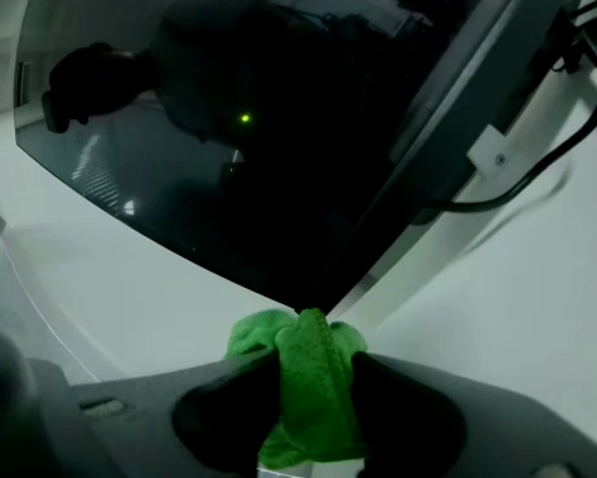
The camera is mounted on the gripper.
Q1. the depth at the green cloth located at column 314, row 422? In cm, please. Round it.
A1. 6 centimetres

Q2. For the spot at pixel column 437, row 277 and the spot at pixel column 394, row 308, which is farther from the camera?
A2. The spot at pixel column 394, row 308

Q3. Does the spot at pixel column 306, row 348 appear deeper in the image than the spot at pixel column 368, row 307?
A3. No

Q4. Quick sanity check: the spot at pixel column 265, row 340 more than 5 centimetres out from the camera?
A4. Yes

